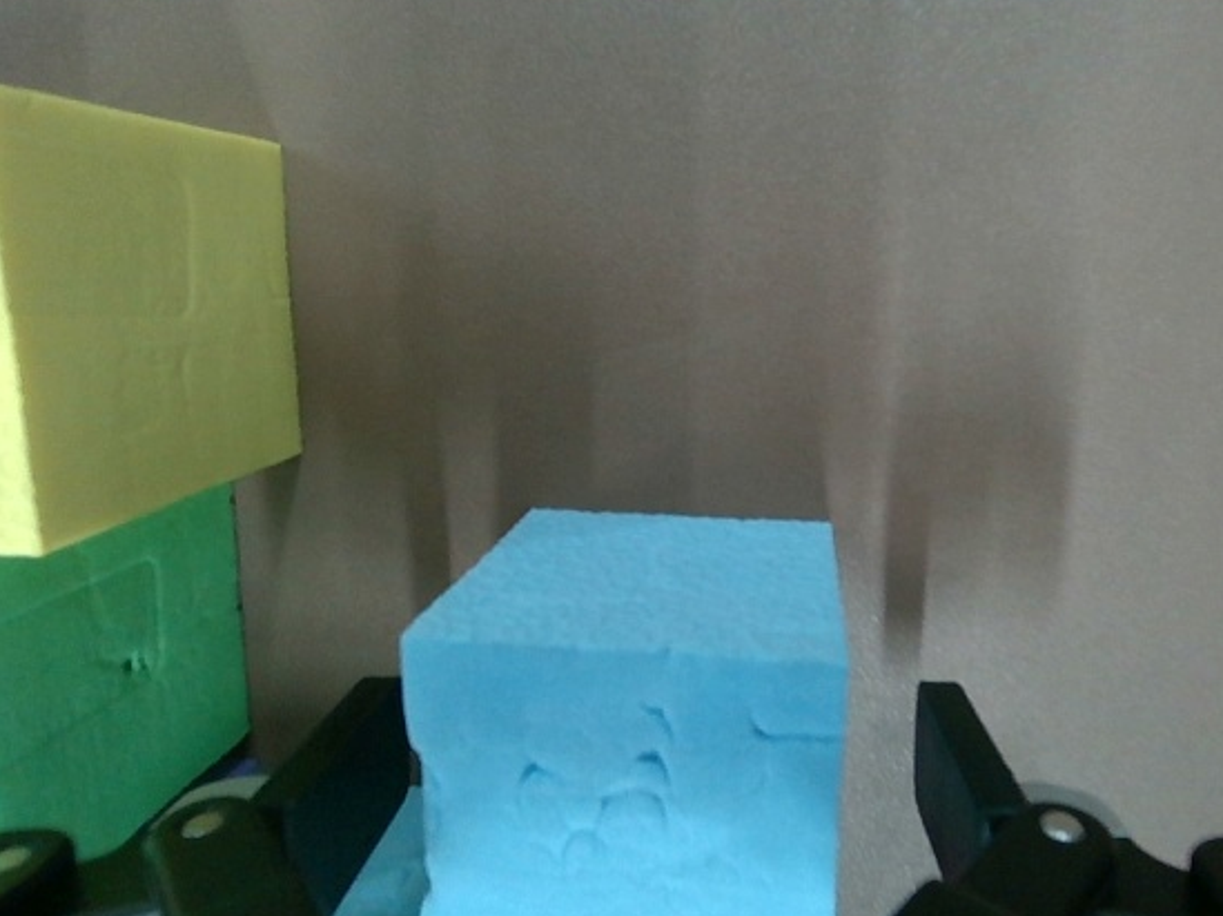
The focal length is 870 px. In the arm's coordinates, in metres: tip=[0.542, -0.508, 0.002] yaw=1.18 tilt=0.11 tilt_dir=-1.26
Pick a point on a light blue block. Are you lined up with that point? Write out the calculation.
Light blue block: at (627, 685)
Going straight down, the gripper lands at: (667, 706)
Gap right in the image ≈ 0.004 m
Gap up in the image ≈ 0.035 m
Image right, in the arm's axes = (cos(yaw), sin(yaw)) = (cos(1.18), sin(1.18)) = (0.381, 0.925)
Image up, in the arm's axes = (-sin(yaw), cos(yaw)) = (-0.925, 0.381)
Move = gap right · image right + gap up · image up = 0.004 · (0.381, 0.925) + 0.035 · (-0.925, 0.381) = (-0.031, 0.017) m
Goal = tip + move = (0.542, -0.508) + (-0.031, 0.017) = (0.511, -0.491) m
Distance to move = √((-0.031)² + 0.017²) = 0.035 m
Lined up (within 0.02 m)? 0.035 ≥ 0.02, so no
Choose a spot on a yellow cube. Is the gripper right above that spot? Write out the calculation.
Yellow cube: at (145, 382)
Going straight down, the gripper lands at: (667, 706)
Gap right in the image ≈ -0.073 m
Gap up in the image ≈ 0.070 m
Image right, in the arm's axes = (cos(yaw), sin(yaw)) = (cos(1.18), sin(1.18)) = (0.381, 0.925)
Image up, in the arm's axes = (-sin(yaw), cos(yaw)) = (-0.925, 0.381)
Move = gap right · image right + gap up · image up = -0.073 · (0.381, 0.925) + 0.070 · (-0.925, 0.381) = (-0.093, -0.041) m
Goal = tip + move = (0.542, -0.508) + (-0.093, -0.041) = (0.449, -0.549) m
Distance to move = √((-0.093)² + (-0.041)²) = 0.102 m
Lined up (within 0.02 m)? 0.102 ≥ 0.02, so no
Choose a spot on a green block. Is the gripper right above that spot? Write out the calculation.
Green block: at (121, 700)
Going straight down, the gripper lands at: (667, 706)
Gap right in the image ≈ -0.090 m
Gap up in the image ≈ 0.015 m
Image right, in the arm's axes = (cos(yaw), sin(yaw)) = (cos(1.18), sin(1.18)) = (0.381, 0.925)
Image up, in the arm's axes = (-sin(yaw), cos(yaw)) = (-0.925, 0.381)
Move = gap right · image right + gap up · image up = -0.090 · (0.381, 0.925) + 0.015 · (-0.925, 0.381) = (-0.048, -0.078) m
Goal = tip + move = (0.542, -0.508) + (-0.048, -0.078) = (0.494, -0.586) m
Distance to move = √((-0.048)² + (-0.078)²) = 0.092 m
Lined up (within 0.02 m)? 0.092 ≥ 0.02, so no
